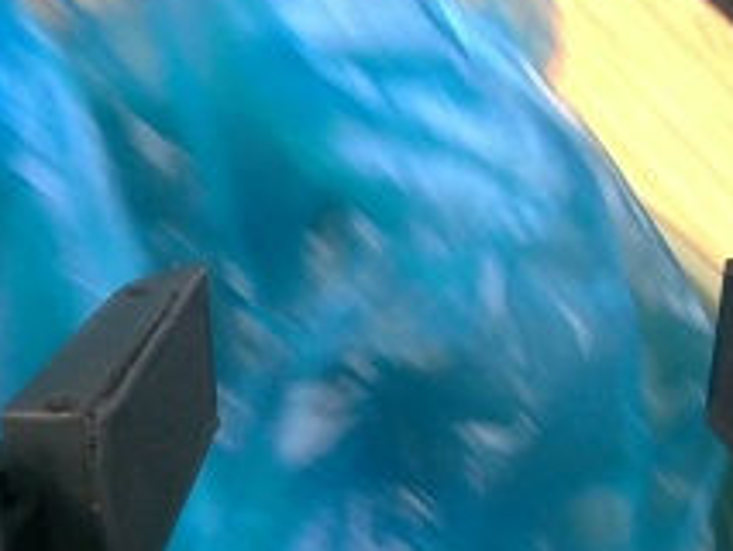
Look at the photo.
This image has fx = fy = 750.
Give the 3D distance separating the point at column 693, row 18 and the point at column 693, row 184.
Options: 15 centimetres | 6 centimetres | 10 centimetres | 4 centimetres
15 centimetres
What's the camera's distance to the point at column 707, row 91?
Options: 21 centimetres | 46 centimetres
46 centimetres
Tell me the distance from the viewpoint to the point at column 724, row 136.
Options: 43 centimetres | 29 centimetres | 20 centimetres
43 centimetres
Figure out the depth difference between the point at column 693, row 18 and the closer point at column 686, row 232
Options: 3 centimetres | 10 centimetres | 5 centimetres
10 centimetres
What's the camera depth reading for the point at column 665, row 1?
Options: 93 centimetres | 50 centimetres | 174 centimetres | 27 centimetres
50 centimetres
